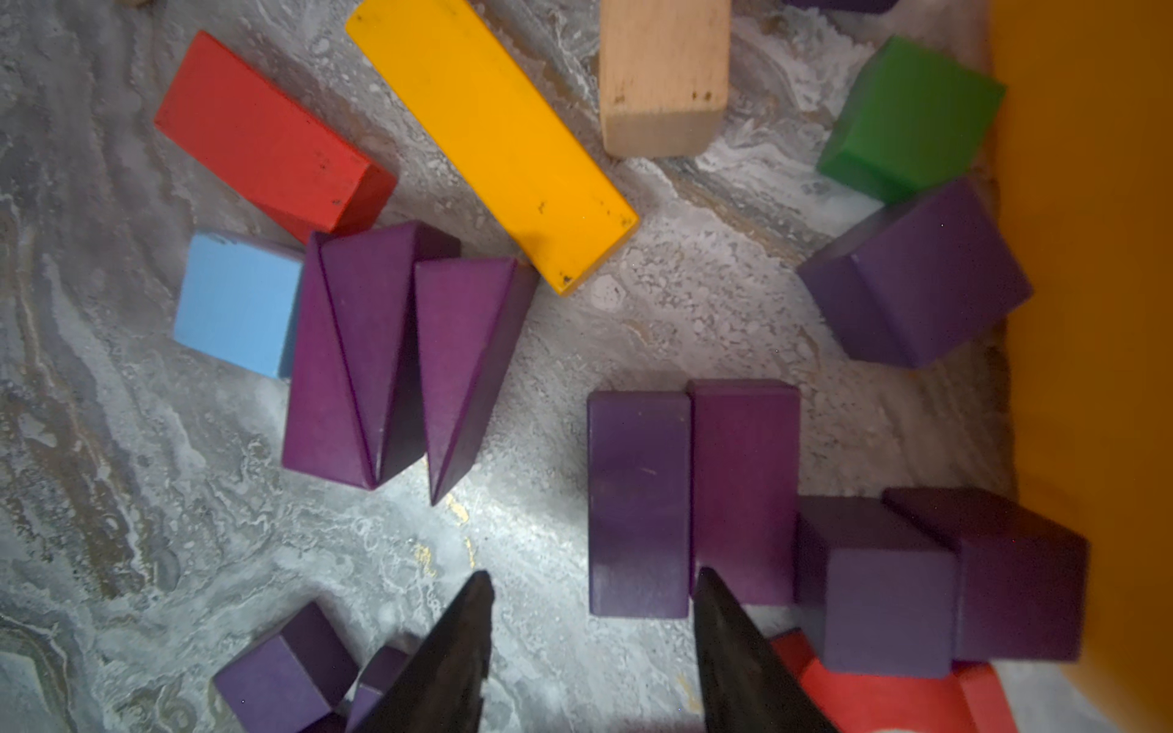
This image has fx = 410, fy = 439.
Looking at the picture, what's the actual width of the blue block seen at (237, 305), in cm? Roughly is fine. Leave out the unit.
3
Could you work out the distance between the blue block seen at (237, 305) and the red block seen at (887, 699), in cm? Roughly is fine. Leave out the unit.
20
